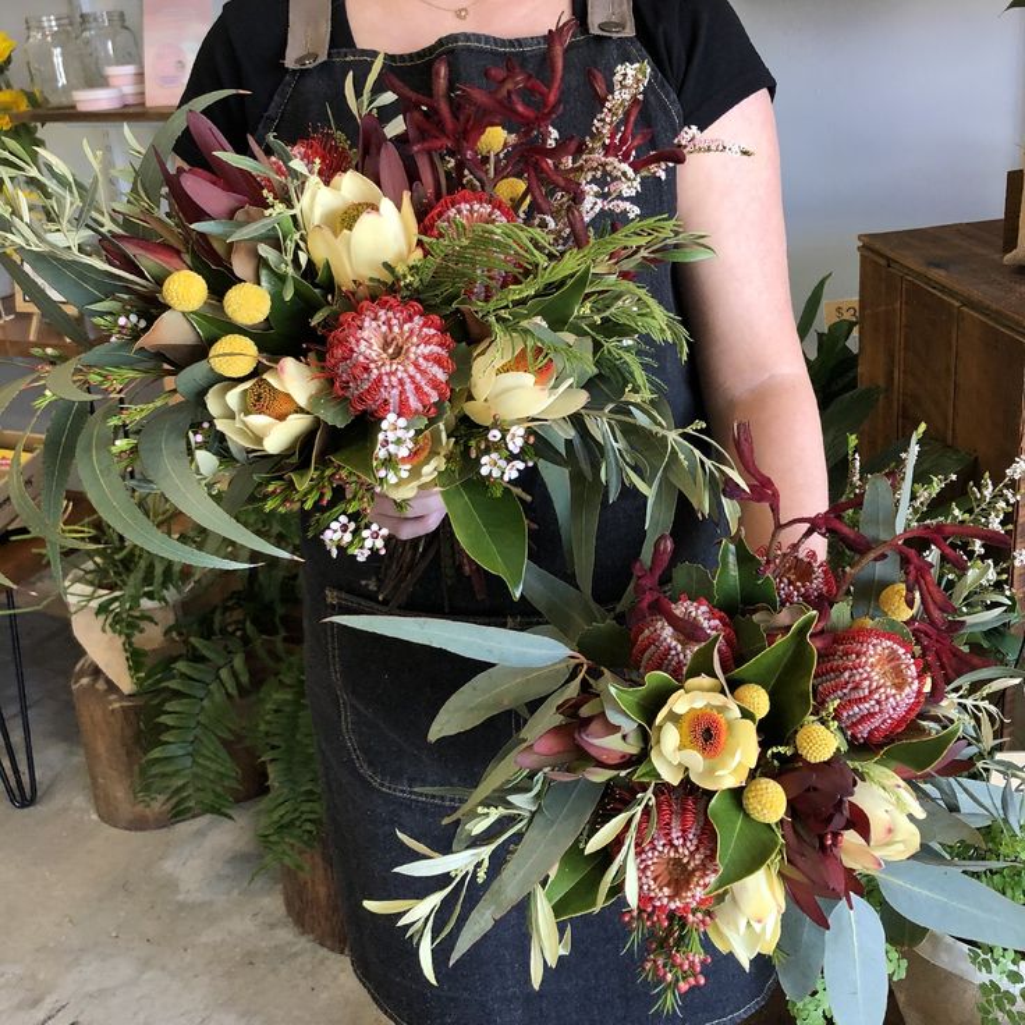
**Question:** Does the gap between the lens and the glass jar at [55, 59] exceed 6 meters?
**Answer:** no

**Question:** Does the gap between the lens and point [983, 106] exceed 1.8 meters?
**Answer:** yes

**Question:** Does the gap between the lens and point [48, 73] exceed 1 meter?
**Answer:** yes

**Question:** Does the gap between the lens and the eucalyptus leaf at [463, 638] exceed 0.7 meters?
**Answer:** yes

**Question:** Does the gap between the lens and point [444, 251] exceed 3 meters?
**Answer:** no

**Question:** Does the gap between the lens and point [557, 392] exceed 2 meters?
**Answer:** no

